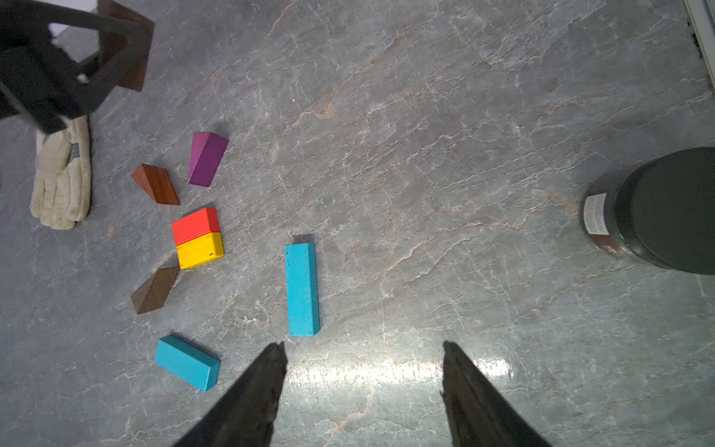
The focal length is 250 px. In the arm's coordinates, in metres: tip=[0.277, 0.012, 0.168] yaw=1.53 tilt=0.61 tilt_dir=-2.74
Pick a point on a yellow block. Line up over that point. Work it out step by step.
Yellow block: pixel (202, 249)
Spot straight below the gripper: (405, 287)
Offset right in the picture: about -0.244 m
Offset up in the picture: about 0.033 m
Picture right, in the arm's axes = (cos(yaw), sin(yaw)) = (cos(1.53), sin(1.53)) = (0.041, 0.999)
Picture up, in the arm's axes = (-sin(yaw), cos(yaw)) = (-0.999, 0.041)
Move = offset right * picture right + offset up * picture up = -0.244 * (0.041, 0.999) + 0.033 * (-0.999, 0.041) = (-0.043, -0.242) m
Target = tip + move = (0.277, 0.012) + (-0.043, -0.242) = (0.234, -0.230) m
Length of the move = sqrt((-0.043)^2 + (-0.242)^2) = 0.246 m
Lined up to begin with (within 0.02 m)? 0.246 >= 0.02, so no
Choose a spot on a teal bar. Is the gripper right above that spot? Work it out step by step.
Teal bar: pixel (190, 364)
Spot straight below the gripper: (405, 287)
Offset right in the picture: about -0.258 m
Offset up in the picture: about -0.098 m
Picture right, in the arm's axes = (cos(yaw), sin(yaw)) = (cos(1.53), sin(1.53)) = (0.041, 0.999)
Picture up, in the arm's axes = (-sin(yaw), cos(yaw)) = (-0.999, 0.041)
Move = offset right * picture right + offset up * picture up = -0.258 * (0.041, 0.999) + (-0.098) * (-0.999, 0.041) = (0.087, -0.262) m
Target = tip + move = (0.277, 0.012) + (0.087, -0.262) = (0.364, -0.250) m
Length of the move = sqrt(0.087^2 + (-0.262)^2) = 0.276 m
Lined up (within 0.02 m)? 0.276 >= 0.02, so no
